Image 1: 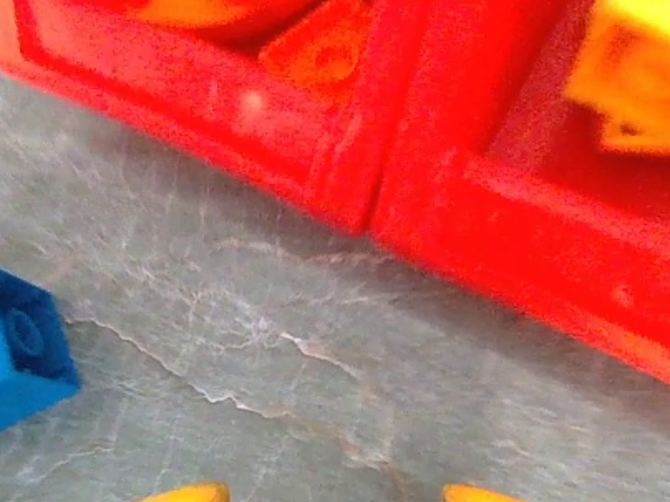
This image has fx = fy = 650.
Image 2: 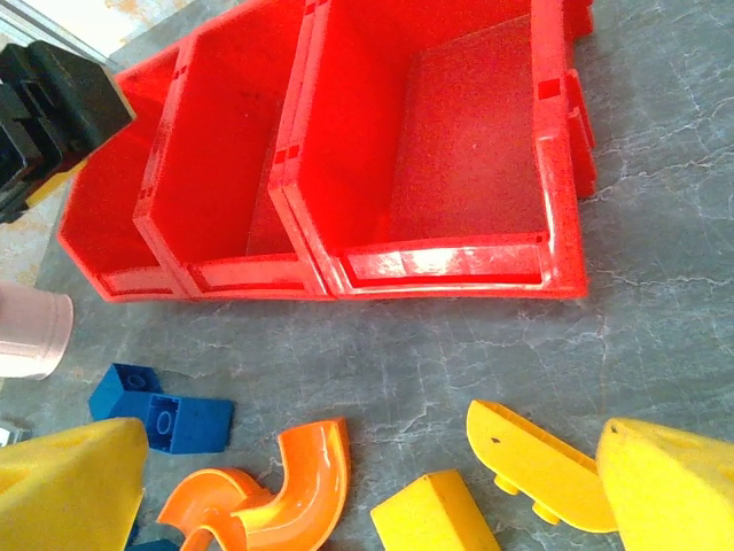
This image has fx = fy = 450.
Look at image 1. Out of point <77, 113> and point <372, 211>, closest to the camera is point <372, 211>.
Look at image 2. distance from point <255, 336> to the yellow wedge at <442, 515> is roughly 17.5 cm
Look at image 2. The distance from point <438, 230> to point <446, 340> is 5.9 cm.
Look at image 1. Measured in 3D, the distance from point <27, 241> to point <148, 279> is 4.2 cm.
